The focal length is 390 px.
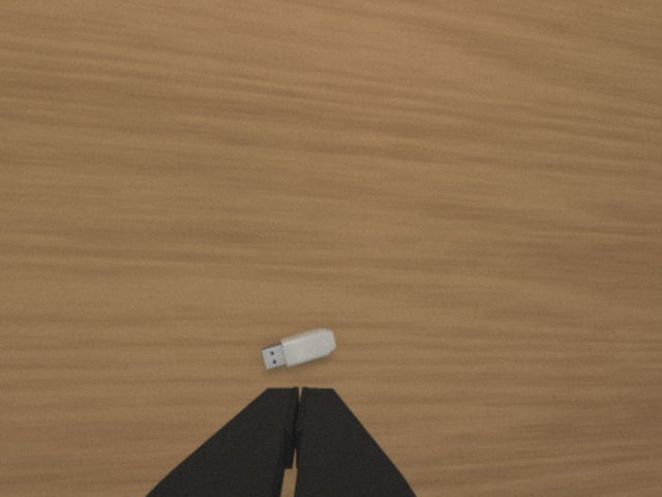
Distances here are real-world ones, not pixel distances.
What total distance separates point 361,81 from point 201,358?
18.9cm

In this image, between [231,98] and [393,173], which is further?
[393,173]

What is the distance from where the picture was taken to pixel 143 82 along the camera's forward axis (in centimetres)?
21.3

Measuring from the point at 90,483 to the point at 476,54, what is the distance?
0.341 meters

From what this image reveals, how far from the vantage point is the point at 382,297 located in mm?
246

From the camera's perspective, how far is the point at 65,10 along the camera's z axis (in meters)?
0.205

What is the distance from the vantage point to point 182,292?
223 mm

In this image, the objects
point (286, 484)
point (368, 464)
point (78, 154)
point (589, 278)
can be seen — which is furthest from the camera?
point (589, 278)

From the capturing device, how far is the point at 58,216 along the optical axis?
0.687ft

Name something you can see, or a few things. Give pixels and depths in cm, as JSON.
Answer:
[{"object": "plug", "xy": [299, 348], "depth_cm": 22.8}]

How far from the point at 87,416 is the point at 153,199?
12.6cm

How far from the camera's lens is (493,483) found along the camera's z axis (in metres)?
0.269

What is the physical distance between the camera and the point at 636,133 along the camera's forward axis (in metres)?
0.274

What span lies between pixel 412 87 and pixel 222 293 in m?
0.169

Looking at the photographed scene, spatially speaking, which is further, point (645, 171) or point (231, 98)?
point (645, 171)

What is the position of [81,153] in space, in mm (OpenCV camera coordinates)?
(-133, -51, 210)

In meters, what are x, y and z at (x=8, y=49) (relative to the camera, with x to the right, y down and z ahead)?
(-0.165, -0.102, 0.201)

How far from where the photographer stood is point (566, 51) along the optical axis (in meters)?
0.260
